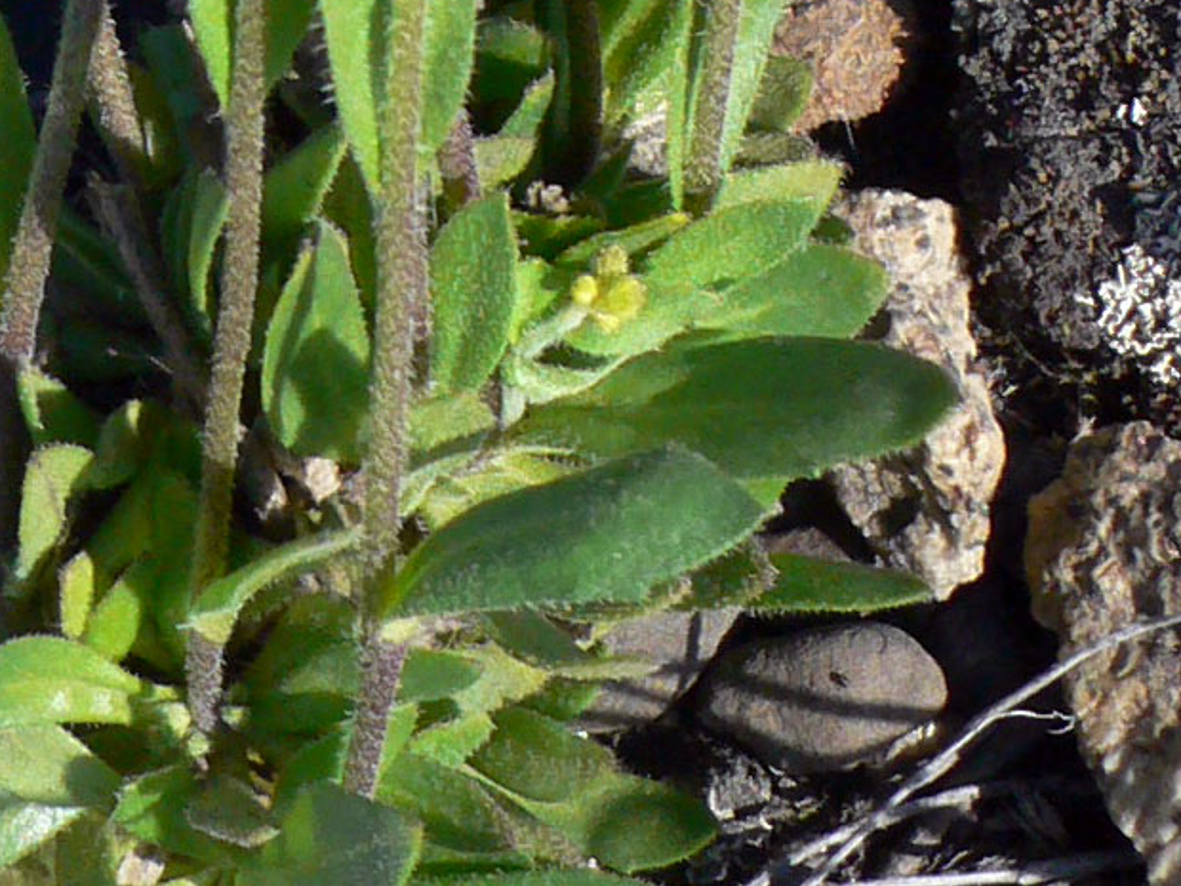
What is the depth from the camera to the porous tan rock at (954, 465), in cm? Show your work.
Opposite edges: (944, 202), (933, 598)
Actual span parallel to the image plane ≈ 2.6 cm
Span in the image = sqrt((944 - 933)^2 + (598 - 202)^2) = 396 px
Focal length ≈ 6160 px
Distance from the camera = focal length * actual span / span in the image = 6160 * 2.6 / 396 = 40.4 cm
